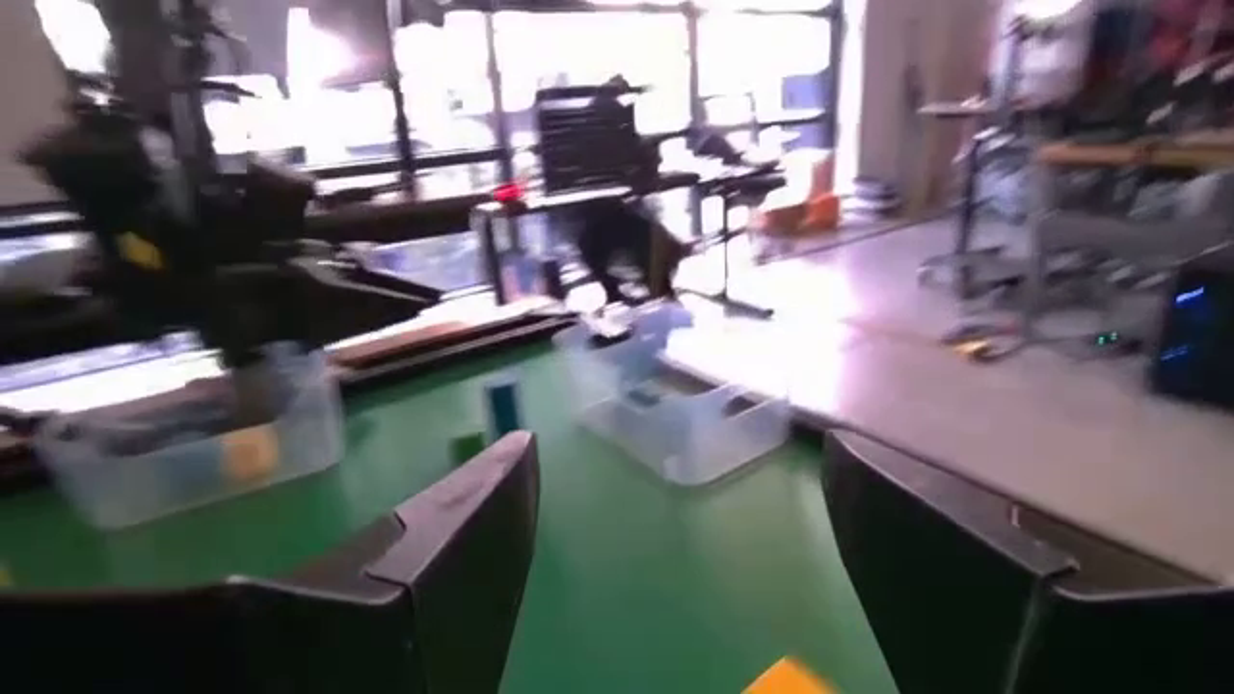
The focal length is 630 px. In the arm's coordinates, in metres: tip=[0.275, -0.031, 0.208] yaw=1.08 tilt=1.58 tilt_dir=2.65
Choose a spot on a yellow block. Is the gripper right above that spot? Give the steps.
Yellow block: pixel (785, 667)
Spot straight below the gripper: below the picture
Offset right in the picture ~ 0.053 m
Offset up in the picture ~ 0.154 m
Picture right, in the arm's axes = (cos(yaw), sin(yaw)) = (cos(1.08), sin(1.08)) = (0.471, 0.882)
Picture up, in the arm's axes = (-sin(yaw), cos(yaw)) = (-0.882, 0.471)
Move = offset right * picture right + offset up * picture up = 0.053 * (0.471, 0.882) + 0.154 * (-0.882, 0.471) = (-0.111, 0.119) m
Target = tip + move = (0.275, -0.031) + (-0.111, 0.119) = (0.164, 0.088) m
Distance to move = sqrt((-0.111)**2 + 0.119**2) = 0.163 m
Lined up (within 0.02 m)? 0.163 >= 0.02, so no
